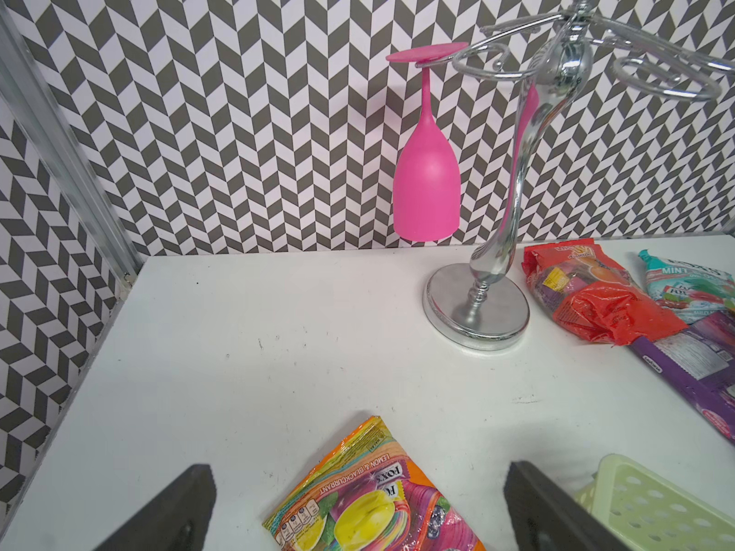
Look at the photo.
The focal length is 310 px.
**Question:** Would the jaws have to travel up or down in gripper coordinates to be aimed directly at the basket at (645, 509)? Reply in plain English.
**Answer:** In gripper coordinates, pointing straight at the basket at (645, 509) requires the gripper to move down.

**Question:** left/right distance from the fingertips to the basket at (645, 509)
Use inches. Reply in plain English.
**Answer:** The left/right displacement of the basket at (645, 509) relative to the tool tip is 9.6 in right.

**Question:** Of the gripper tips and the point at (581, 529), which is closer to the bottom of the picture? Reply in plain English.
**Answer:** The point at (581, 529) is closer to the bottom edge than the gripper tips.

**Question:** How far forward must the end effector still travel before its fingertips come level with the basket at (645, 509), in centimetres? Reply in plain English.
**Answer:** In the pointing direction, the distance still to close between the jaws and the basket at (645, 509) is 8.7 cm.

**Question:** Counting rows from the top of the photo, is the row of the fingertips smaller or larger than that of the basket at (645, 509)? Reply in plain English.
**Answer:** The row number is smaller for the fingertips.

